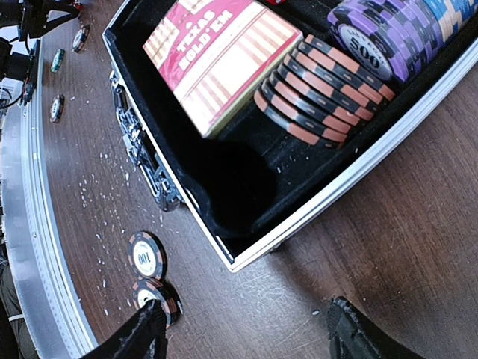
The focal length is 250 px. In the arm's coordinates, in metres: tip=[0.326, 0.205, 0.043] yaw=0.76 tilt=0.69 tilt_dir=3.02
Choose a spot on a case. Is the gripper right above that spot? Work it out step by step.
Case: pixel (252, 185)
Going straight down, the gripper lands at: (276, 289)
Error right in the image ~ -0.007 m
Error up in the image ~ 0.054 m
Image right, in the arm's axes = (cos(yaw), sin(yaw)) = (cos(0.76), sin(0.76)) = (0.725, 0.689)
Image up, in the arm's axes = (-sin(yaw), cos(yaw)) = (-0.689, 0.725)
Move = error right * image right + error up * image up = -0.007 * (0.725, 0.689) + 0.054 * (-0.689, 0.725) = (-0.042, 0.034) m
Target = tip + move = (0.326, 0.205) + (-0.042, 0.034) = (0.284, 0.239) m
Distance to move = sqrt((-0.042)**2 + 0.034**2) = 0.054 m
Lined up (within 0.02 m)? 0.054 >= 0.02, so no
